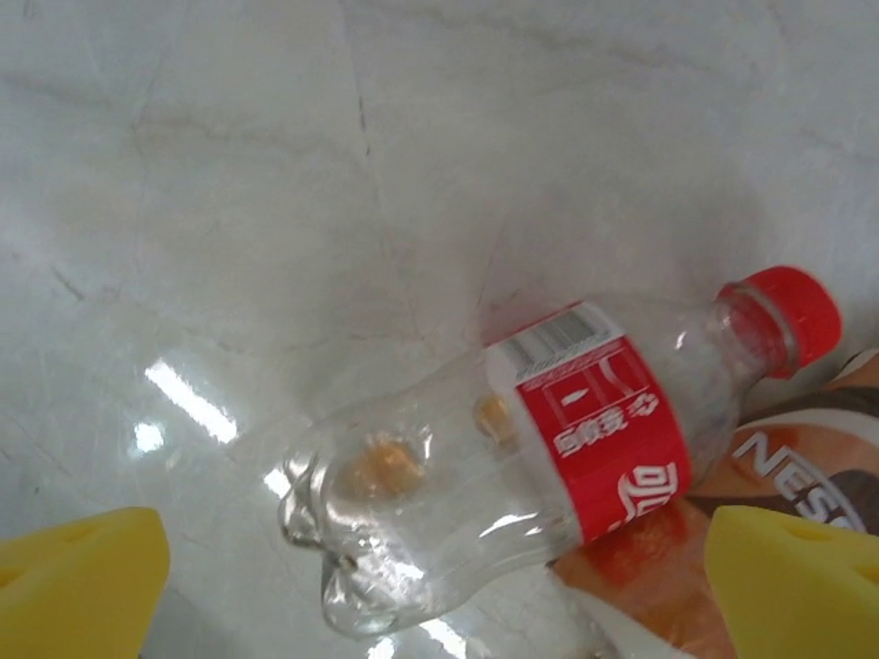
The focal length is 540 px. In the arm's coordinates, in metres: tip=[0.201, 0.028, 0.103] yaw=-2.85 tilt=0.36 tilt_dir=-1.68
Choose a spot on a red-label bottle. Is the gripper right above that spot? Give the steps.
Red-label bottle: pixel (577, 455)
Spot straight below the gripper: (395, 405)
Offset right in the picture: about 0.039 m
Offset up in the picture: about 0.002 m
Picture right, in the arm's axes = (cos(yaw), sin(yaw)) = (cos(-2.85), sin(-2.85)) = (-0.958, -0.287)
Picture up, in the arm's axes = (-sin(yaw), cos(yaw)) = (0.287, -0.958)
Move = offset right * picture right + offset up * picture up = 0.039 * (-0.958, -0.287) + 0.002 * (0.287, -0.958) = (-0.037, -0.013) m
Target = tip + move = (0.201, 0.028) + (-0.037, -0.013) = (0.164, 0.015) m
Length of the move = sqrt((-0.037)^2 + (-0.013)^2) = 0.039 m
Lined up (within 0.02 m)? 0.039 >= 0.02, so no
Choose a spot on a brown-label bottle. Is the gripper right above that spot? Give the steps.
Brown-label bottle: pixel (809, 466)
Spot straight below the gripper: (395, 405)
Offset right in the picture: about 0.114 m
Offset up in the picture: about -0.011 m
Picture right, in the arm's axes = (cos(yaw), sin(yaw)) = (cos(-2.85), sin(-2.85)) = (-0.958, -0.287)
Picture up, in the arm's axes = (-sin(yaw), cos(yaw)) = (0.287, -0.958)
Move = offset right * picture right + offset up * picture up = 0.114 * (-0.958, -0.287) + (-0.011) * (0.287, -0.958) = (-0.112, -0.022) m
Target = tip + move = (0.201, 0.028) + (-0.112, -0.022) = (0.089, 0.006) m
Length of the move = sqrt((-0.112)^2 + (-0.022)^2) = 0.114 m
Lined up (within 0.02 m)? 0.114 >= 0.02, so no
